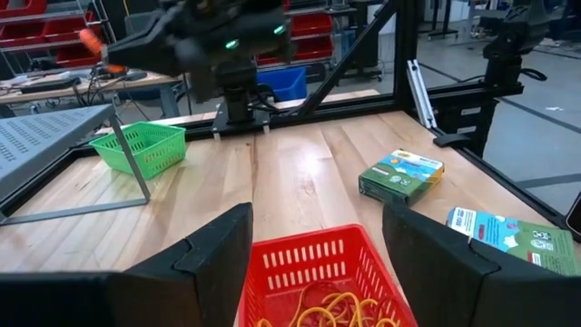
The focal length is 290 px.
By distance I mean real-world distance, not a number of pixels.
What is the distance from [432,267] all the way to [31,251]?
1.631ft

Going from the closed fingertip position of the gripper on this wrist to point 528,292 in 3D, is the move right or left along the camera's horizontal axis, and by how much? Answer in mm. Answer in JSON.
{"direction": "right", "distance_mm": 29}

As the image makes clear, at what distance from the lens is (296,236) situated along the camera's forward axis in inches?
10.50

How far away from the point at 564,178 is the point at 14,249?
7.887 ft

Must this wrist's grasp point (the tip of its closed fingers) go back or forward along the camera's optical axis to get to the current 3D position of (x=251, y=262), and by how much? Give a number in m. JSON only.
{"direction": "forward", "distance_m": 0.154}

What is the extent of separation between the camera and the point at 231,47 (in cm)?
33.9

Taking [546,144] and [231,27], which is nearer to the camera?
[231,27]

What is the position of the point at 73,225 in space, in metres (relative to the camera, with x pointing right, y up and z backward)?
(-0.318, -0.086, -0.421)

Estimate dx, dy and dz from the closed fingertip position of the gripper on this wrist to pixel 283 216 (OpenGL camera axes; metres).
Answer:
(-0.022, -0.047, -0.275)

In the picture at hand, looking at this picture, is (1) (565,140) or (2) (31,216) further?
(1) (565,140)

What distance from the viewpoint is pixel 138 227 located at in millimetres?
400

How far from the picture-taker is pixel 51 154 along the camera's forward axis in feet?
0.875

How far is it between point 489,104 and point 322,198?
1.699ft

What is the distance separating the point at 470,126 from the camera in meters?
0.686

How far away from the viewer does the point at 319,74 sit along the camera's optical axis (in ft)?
12.502

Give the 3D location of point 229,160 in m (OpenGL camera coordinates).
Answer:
(-0.117, 0.011, -0.543)

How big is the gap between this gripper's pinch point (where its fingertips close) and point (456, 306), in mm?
53

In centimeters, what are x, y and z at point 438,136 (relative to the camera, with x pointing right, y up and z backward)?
(26.3, 5.3, -53.1)

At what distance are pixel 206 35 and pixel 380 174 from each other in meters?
0.272

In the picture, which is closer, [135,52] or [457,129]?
[135,52]

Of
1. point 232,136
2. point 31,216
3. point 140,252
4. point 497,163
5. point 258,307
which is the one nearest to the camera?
point 258,307

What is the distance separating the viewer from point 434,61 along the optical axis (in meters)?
3.858

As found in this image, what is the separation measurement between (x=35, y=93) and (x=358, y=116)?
204.8 cm

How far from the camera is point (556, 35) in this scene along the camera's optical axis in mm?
4293

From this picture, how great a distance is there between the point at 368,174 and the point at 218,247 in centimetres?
34.5

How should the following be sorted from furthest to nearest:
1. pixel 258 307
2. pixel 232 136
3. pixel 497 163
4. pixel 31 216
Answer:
pixel 497 163 → pixel 232 136 → pixel 31 216 → pixel 258 307

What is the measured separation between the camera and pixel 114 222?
41.5 centimetres
